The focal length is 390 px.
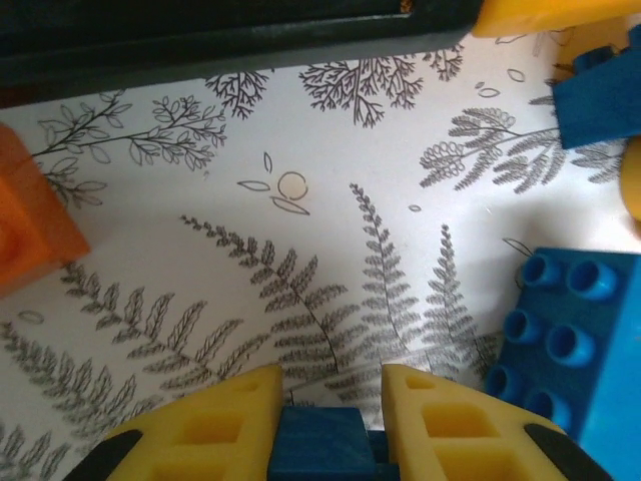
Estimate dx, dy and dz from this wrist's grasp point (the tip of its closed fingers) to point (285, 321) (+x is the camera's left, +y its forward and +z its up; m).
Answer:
(0.012, 0.007, 0.014)

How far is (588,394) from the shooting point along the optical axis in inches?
3.26

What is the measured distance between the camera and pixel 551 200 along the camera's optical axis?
4.49 inches

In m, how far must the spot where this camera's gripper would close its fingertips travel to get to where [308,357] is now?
0.01

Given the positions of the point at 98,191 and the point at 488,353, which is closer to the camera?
the point at 98,191

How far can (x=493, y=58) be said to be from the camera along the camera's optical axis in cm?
10.9

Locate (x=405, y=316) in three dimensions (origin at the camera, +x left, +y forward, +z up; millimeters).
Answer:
(-22, 106, -20)

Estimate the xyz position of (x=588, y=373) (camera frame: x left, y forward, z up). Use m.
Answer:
(-0.058, 0.084, -0.029)

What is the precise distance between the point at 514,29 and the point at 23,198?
0.10 m

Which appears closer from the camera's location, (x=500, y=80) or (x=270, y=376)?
(x=270, y=376)

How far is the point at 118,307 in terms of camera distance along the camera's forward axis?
9.3cm

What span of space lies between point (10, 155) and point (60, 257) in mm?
23

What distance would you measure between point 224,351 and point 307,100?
67mm

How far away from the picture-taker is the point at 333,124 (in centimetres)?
10.1

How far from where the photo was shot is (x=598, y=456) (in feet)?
0.27

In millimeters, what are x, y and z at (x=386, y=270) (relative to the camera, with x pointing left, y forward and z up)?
(-17, 105, -8)

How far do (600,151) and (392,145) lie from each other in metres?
0.07

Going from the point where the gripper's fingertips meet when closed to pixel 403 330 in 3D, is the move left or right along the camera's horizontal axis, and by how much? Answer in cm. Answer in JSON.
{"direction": "right", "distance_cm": 2.0}

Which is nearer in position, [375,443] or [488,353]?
[375,443]

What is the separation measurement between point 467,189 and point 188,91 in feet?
0.25

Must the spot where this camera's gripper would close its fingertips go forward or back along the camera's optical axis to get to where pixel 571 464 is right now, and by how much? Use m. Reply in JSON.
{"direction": "back", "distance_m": 0.040}

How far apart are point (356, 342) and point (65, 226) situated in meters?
0.07

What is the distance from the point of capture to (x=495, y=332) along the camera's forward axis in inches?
4.41

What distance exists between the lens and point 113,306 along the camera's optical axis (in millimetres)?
92

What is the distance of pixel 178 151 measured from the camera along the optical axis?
9.4 cm
